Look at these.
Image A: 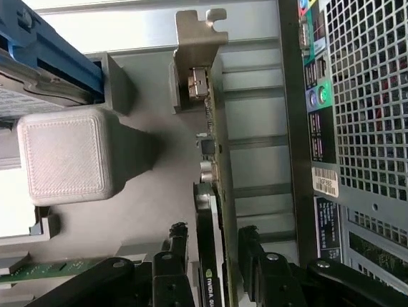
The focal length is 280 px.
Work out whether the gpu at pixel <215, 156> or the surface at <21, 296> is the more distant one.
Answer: surface at <21, 296>
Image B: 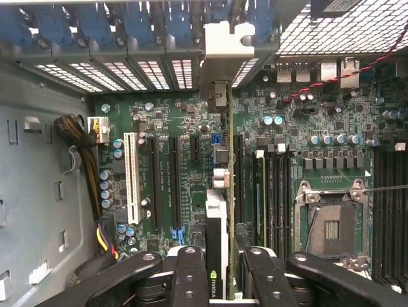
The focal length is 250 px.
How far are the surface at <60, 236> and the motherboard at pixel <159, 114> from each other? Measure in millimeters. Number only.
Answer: 132
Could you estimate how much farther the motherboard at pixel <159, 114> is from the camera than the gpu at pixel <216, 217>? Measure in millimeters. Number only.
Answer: 113
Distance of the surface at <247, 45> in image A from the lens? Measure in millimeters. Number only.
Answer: 227
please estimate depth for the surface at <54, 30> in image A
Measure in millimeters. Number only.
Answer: 118
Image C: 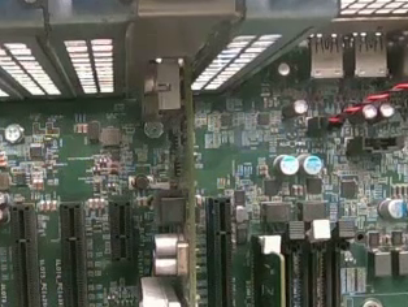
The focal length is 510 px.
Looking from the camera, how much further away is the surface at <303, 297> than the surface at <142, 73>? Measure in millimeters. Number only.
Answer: 66
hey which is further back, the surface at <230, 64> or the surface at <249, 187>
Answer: surface at <249, 187>
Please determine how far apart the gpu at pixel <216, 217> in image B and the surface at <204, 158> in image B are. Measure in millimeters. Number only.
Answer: 122
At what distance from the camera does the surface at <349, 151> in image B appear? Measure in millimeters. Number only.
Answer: 251
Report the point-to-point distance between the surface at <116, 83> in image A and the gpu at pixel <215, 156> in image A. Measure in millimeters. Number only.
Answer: 95
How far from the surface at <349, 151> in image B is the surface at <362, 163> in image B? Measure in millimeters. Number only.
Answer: 16
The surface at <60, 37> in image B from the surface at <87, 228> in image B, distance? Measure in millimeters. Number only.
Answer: 169
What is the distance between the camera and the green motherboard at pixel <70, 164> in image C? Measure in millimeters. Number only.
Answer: 211
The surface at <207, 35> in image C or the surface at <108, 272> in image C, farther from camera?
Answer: surface at <108, 272> in image C
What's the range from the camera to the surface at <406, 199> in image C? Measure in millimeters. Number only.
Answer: 234
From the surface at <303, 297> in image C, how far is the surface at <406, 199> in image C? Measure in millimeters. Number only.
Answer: 62
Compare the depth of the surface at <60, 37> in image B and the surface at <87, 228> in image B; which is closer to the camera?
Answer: surface at <60, 37> in image B
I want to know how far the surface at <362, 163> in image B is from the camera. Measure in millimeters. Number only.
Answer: 246
